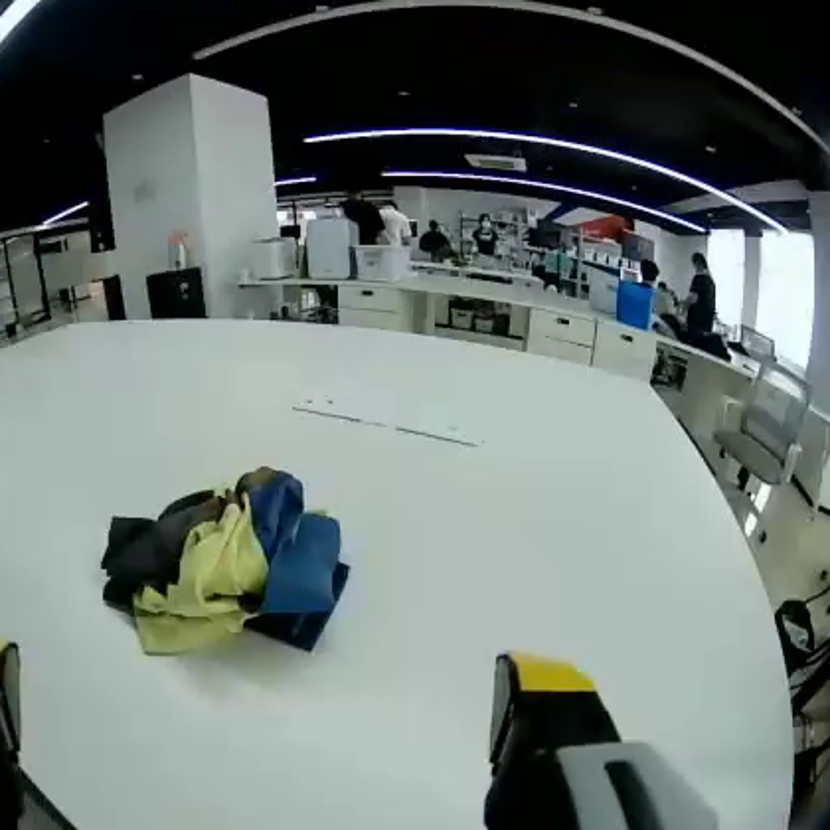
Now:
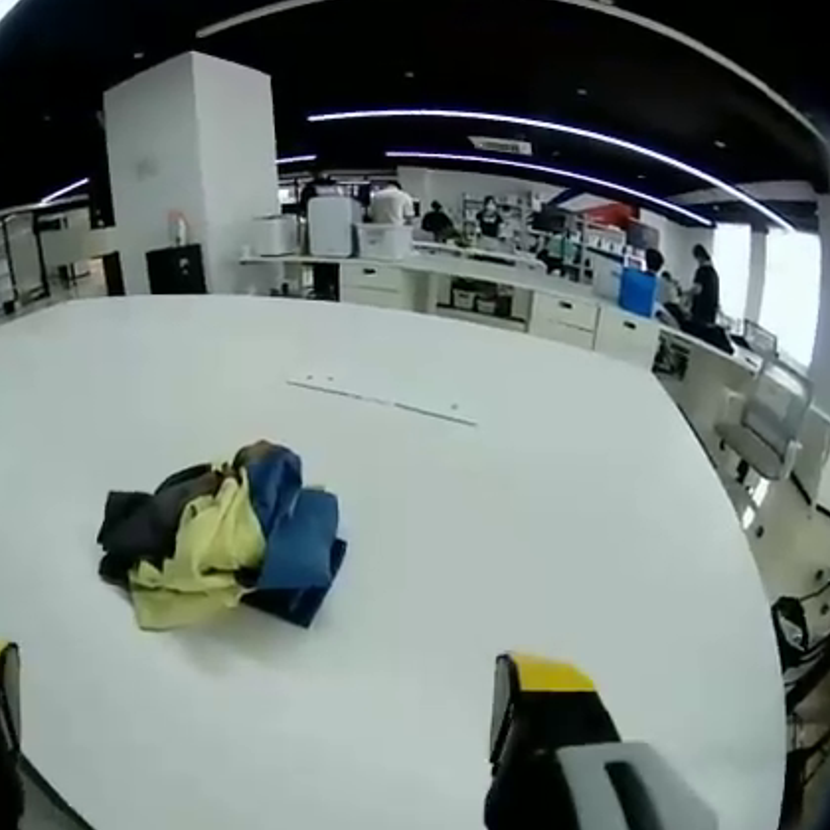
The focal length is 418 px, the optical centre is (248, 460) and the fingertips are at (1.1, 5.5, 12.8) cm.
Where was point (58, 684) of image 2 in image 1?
[61, 706]
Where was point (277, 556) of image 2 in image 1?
[280, 581]
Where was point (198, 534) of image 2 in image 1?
[202, 560]
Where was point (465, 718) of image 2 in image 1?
[466, 729]
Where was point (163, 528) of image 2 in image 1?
[166, 554]
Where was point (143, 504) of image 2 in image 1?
[147, 530]
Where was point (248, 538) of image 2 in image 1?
[251, 563]
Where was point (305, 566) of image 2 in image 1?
[308, 590]
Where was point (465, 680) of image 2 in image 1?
[469, 697]
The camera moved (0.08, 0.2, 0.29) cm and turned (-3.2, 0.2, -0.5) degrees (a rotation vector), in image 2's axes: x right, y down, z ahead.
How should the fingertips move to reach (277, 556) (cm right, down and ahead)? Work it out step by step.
In image 1: (280, 581)
Lens distortion: small
With the camera's turn undone = (280, 581) rotated by (3.2, -0.2, 0.5) degrees = (277, 556)
Parallax in x = 277 - 277 = 0 px, too small to triangulate
Depth ≈ 25.8 cm
Right of the camera ≈ 1.8 cm
Down from the camera ≈ 6.1 cm
Offset = (right, down, depth) - fingertips = (1.8, 6.1, 25.8) - (1.1, 5.5, 12.8) = (0.7, 0.6, 13.0) cm
Would the fingertips close on that exact spot? no
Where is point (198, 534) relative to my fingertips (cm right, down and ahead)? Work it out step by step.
In image 1: (202, 560)
Lens distortion: small
With the camera's turn undone = (202, 560) rotated by (3.2, -0.2, 0.5) degrees = (200, 535)
Parallax in x = 200 - 198 = 2 px, too small to triangulate
Depth ≈ 26.4 cm
Right of the camera = (x - centre x) · depth / focal length = (198 - 248) · 26.4 / 418 = -3.2 cm
Down from the camera = (y - centre y) · depth / focal length = (534 - 460) · 26.4 / 418 = 4.7 cm
Offset = (right, down, depth) - fingertips = (-3.2, 4.7, 26.4) - (1.1, 5.5, 12.8) = (-4.3, -0.8, 13.6) cm
Would the fingertips close on that exact spot? no
